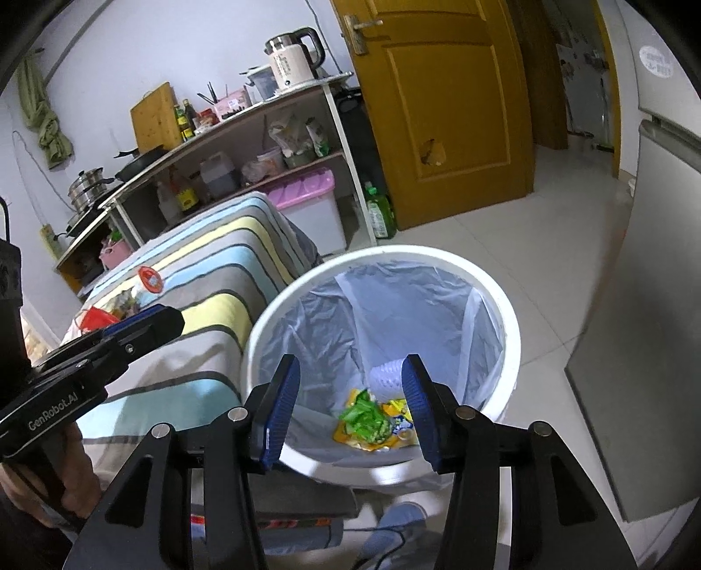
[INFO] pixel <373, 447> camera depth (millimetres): 290
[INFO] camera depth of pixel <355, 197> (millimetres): 1421
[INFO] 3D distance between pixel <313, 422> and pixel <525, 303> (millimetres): 769
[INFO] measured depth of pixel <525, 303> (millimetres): 736
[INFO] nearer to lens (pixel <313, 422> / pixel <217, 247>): pixel <313, 422>
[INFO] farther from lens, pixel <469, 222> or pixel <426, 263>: pixel <469, 222>
